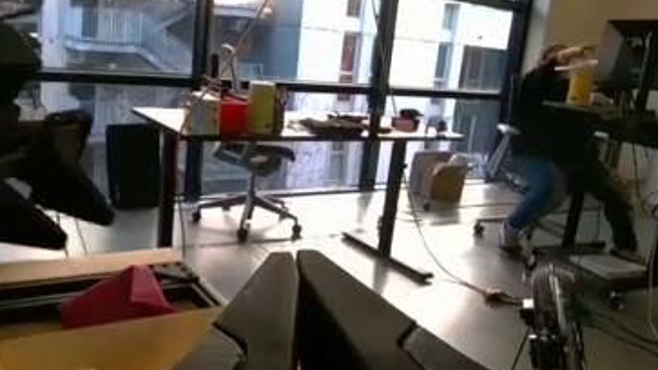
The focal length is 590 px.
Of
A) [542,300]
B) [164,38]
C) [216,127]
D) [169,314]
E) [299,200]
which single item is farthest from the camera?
[299,200]

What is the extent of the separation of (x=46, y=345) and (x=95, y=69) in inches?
124.25

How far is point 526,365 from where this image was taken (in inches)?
96.66

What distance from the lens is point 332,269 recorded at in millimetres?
96

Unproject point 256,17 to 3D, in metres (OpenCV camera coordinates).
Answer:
(-0.464, -1.060, 3.656)

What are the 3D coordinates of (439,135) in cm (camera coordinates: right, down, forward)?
(56.6, -26.4, 318.7)

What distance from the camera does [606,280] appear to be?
130.28 inches

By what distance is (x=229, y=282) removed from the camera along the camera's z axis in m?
2.829

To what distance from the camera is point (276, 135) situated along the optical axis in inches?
99.80

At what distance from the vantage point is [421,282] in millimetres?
3180

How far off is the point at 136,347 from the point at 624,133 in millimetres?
3248

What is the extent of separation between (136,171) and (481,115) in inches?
121.28

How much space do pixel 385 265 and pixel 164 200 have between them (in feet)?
4.409

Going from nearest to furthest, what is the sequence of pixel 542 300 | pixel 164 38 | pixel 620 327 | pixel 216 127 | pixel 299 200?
pixel 542 300 < pixel 216 127 < pixel 620 327 < pixel 164 38 < pixel 299 200

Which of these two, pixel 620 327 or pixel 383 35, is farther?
pixel 383 35

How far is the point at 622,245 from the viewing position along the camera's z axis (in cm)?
383.1

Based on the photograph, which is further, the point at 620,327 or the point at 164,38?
the point at 164,38

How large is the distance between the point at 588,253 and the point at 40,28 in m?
3.435

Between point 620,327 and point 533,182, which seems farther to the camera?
point 533,182

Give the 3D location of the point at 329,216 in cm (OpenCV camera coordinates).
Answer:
(-1.4, 21.4, 403.1)

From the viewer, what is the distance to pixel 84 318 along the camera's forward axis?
1.999ft

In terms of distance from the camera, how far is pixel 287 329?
2.89 inches

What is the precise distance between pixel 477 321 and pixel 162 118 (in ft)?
5.562
